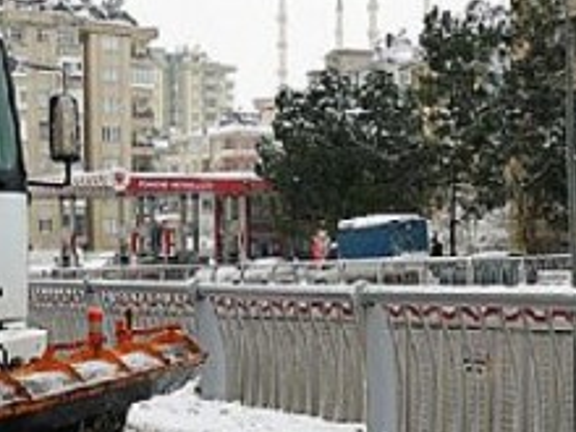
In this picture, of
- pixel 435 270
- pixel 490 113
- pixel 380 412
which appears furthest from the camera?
pixel 490 113

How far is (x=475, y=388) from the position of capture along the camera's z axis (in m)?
7.73

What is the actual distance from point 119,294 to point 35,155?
11.0ft

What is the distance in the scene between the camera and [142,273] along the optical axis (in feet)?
98.4

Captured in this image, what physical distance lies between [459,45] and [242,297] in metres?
29.9

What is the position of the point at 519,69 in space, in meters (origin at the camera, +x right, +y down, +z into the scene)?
(6.94, -4.37, 37.66)

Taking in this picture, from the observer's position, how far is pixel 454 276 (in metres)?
25.1

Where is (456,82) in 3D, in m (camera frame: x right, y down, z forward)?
(5.33, -4.19, 39.59)

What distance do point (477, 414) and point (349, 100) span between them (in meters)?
41.3

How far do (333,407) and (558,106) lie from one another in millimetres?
30008

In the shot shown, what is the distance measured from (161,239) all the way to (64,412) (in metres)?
50.2

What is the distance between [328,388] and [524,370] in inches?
83.7

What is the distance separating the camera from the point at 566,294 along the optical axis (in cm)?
696

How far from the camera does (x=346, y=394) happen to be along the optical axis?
8.94 meters

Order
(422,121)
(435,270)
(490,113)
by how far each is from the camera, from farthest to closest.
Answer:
(422,121) → (490,113) → (435,270)

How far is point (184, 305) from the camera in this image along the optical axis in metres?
11.6

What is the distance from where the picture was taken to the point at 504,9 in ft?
128

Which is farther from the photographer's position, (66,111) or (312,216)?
(312,216)

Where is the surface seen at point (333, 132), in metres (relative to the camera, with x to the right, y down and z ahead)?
(1.74, -3.18, 47.62)

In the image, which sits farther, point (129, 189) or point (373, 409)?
point (129, 189)

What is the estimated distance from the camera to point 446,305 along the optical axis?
7860 millimetres

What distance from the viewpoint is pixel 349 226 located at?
1586 inches

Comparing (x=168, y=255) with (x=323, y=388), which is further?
(x=168, y=255)
